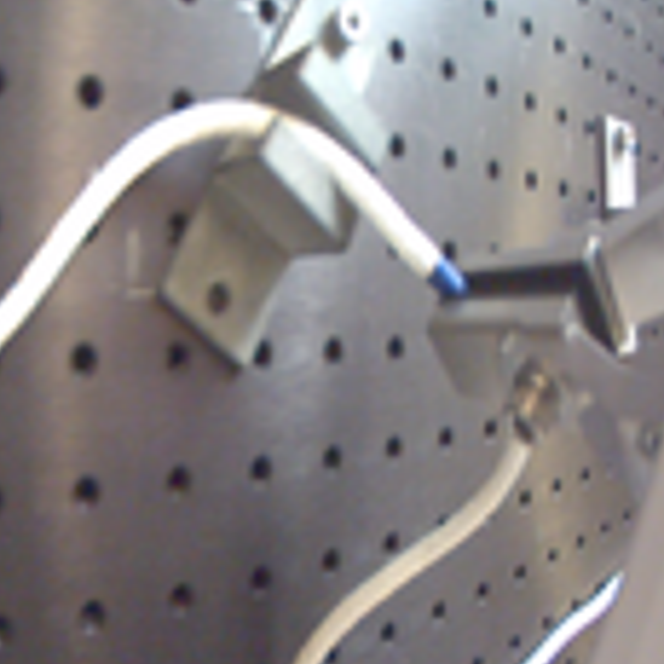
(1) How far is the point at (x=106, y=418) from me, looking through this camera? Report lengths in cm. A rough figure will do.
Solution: 14 cm.
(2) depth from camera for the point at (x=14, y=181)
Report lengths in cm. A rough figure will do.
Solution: 13 cm.
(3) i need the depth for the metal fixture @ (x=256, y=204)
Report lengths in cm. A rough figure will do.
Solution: 15 cm.
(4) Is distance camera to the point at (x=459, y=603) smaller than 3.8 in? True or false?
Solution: False.
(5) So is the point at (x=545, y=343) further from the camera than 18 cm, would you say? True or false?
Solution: False.
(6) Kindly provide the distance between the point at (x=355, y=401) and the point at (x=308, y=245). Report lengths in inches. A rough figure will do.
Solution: 2 in.
